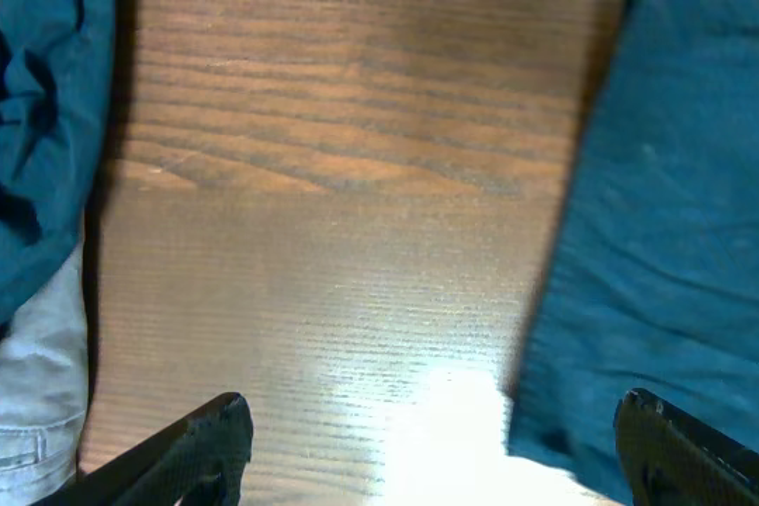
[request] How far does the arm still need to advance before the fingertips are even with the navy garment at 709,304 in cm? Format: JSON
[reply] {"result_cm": 14.7}
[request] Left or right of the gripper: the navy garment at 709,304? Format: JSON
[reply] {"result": "right"}
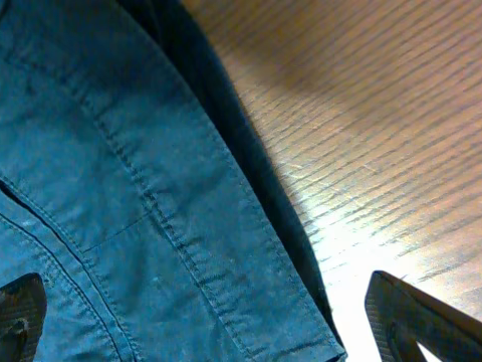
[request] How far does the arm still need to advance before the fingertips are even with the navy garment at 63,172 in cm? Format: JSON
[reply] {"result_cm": 7.8}
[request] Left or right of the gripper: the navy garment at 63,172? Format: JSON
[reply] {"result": "left"}
